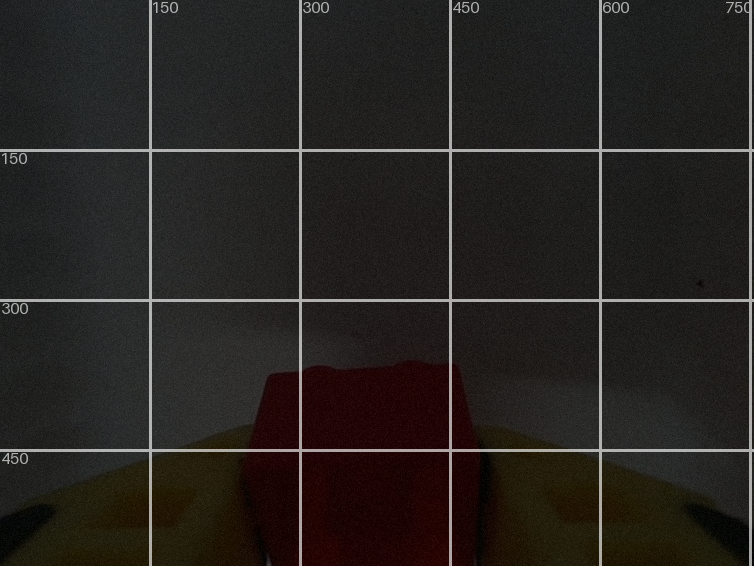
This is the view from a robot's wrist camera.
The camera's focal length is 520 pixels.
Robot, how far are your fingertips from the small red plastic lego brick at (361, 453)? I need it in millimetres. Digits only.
23
